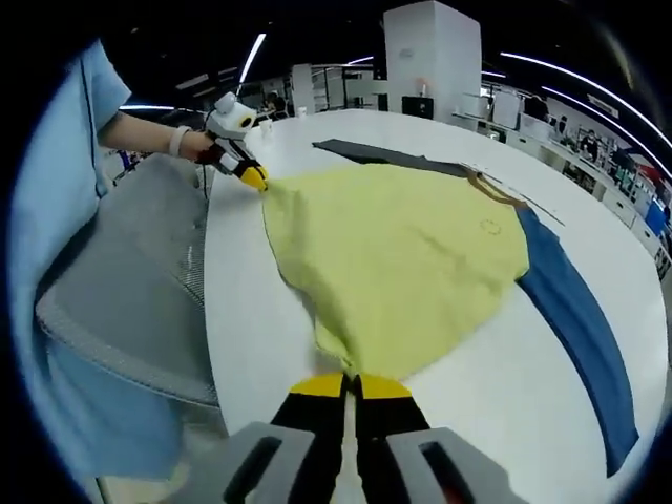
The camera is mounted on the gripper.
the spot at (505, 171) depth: 43.2 cm
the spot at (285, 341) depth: 16.6 cm
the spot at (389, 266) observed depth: 20.7 cm
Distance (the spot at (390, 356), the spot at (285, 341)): 8.3 cm
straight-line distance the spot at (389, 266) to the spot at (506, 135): 242.5 cm
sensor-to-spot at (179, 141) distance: 25.8 cm
